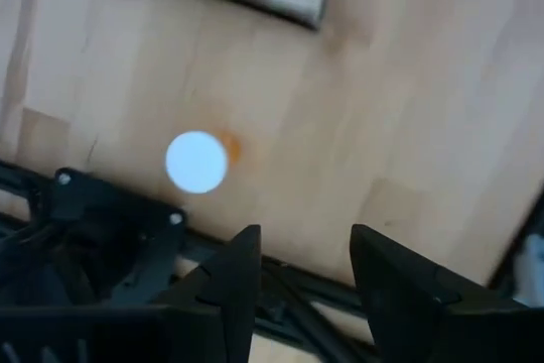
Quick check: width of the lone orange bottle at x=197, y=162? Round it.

0.04 m

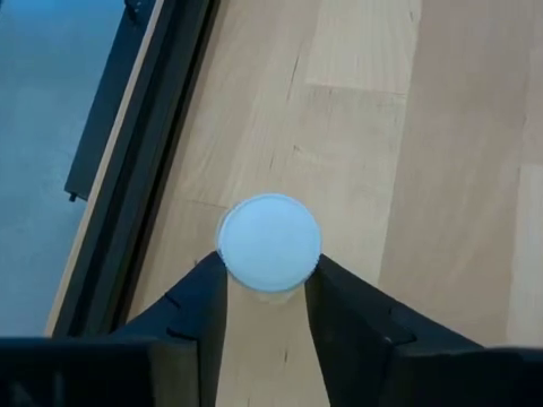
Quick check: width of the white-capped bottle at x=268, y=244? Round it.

0.03 m

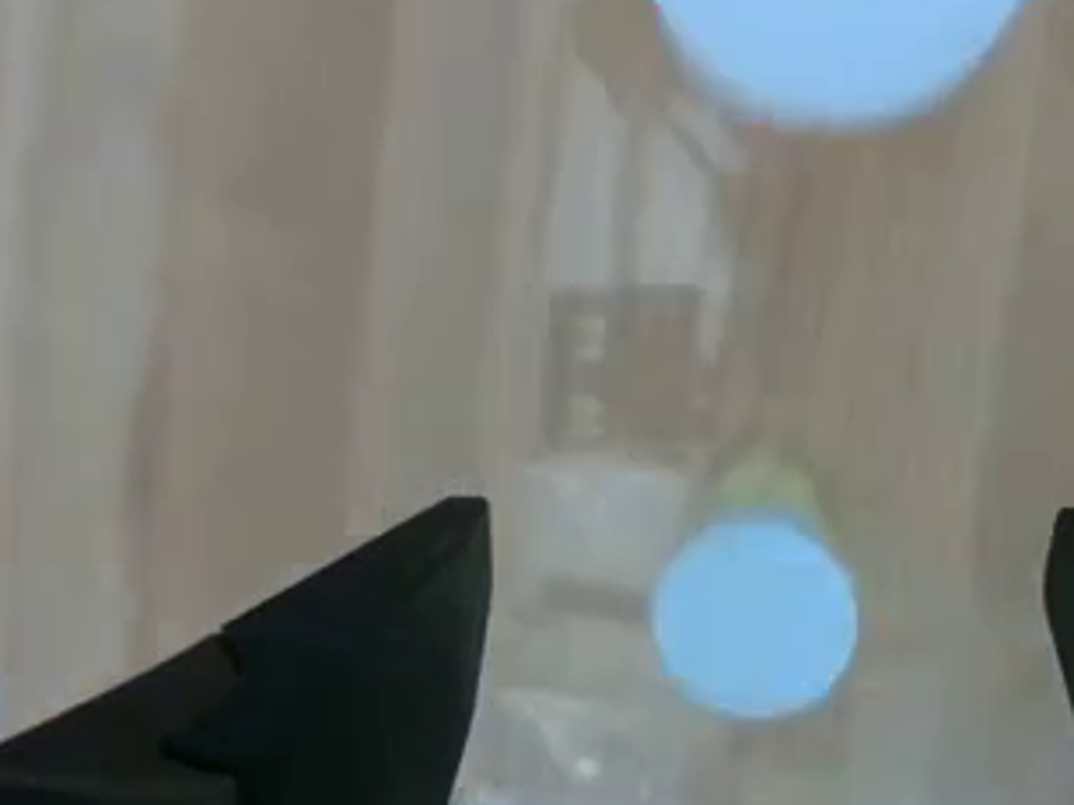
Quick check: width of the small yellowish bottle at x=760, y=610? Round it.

0.03 m

